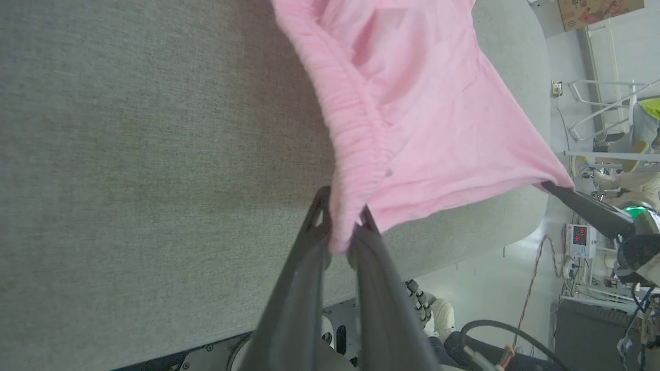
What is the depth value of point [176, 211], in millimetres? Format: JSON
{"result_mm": 136}
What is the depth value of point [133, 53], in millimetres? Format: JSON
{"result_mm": 117}
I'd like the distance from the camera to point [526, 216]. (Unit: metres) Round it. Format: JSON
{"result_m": 0.44}
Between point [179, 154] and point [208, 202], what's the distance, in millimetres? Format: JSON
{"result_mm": 31}
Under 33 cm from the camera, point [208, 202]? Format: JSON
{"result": true}
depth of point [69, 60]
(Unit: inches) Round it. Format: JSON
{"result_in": 4}
